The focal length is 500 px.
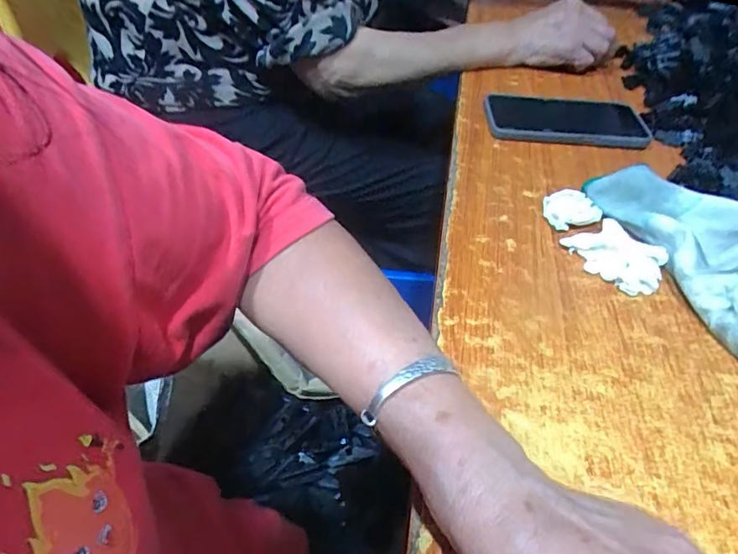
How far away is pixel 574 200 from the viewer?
410 millimetres

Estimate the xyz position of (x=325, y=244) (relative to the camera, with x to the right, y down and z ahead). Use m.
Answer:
(-0.024, -0.018, 0.284)

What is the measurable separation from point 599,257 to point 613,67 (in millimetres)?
407

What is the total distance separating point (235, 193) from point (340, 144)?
401 millimetres

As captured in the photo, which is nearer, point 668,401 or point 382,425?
point 382,425

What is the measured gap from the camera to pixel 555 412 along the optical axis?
294mm

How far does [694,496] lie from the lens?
0.265m

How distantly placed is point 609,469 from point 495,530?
0.392ft

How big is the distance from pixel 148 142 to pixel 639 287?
0.339 m

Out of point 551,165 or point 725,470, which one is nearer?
point 725,470

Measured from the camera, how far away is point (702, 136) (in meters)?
0.518

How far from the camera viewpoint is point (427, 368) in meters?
0.239

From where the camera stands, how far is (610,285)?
14.51 inches

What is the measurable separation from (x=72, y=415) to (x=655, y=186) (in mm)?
445

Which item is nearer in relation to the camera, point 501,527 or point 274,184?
point 501,527

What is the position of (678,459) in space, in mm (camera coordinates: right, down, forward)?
(176, 104, 278)

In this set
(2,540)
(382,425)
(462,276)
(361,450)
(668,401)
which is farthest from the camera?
(361,450)

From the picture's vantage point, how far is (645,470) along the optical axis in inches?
10.76

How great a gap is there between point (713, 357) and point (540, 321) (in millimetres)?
120

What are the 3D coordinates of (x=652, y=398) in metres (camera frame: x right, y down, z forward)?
(0.177, 0.076, 0.305)

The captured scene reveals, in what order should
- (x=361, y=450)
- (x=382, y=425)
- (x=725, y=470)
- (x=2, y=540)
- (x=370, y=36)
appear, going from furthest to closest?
(x=361, y=450) > (x=370, y=36) > (x=725, y=470) > (x=382, y=425) > (x=2, y=540)

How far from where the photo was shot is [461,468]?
0.207 meters

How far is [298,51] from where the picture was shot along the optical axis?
1.752ft
